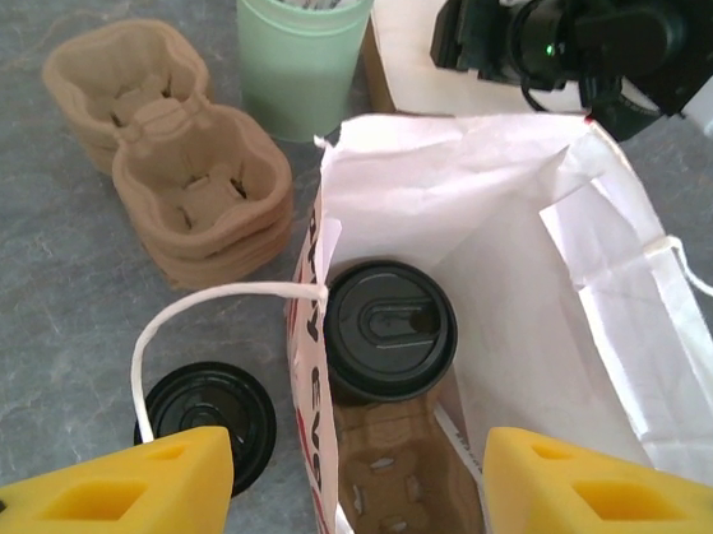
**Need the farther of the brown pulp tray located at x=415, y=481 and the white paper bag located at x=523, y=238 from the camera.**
the brown pulp tray

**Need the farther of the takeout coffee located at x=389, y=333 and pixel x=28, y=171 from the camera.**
pixel x=28, y=171

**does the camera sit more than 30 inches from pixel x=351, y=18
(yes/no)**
no

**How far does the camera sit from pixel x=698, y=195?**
55.8 centimeters

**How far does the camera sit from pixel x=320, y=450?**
15.4 centimeters

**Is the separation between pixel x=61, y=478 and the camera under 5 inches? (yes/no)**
yes

